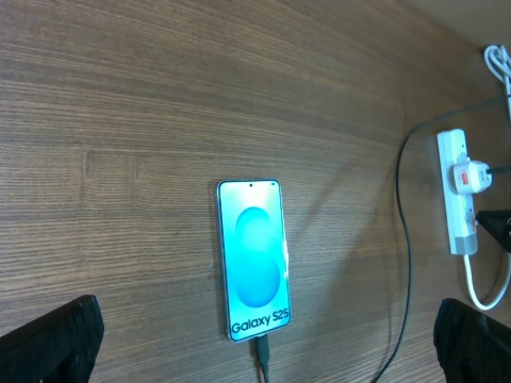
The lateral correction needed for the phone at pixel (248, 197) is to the left.
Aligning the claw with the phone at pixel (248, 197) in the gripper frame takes 2.4 cm to the left and 7.5 cm down.
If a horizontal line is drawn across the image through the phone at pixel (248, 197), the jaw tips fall below it.
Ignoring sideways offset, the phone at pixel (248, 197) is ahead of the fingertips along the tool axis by 21.9 cm.
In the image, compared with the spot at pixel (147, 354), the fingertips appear higher.
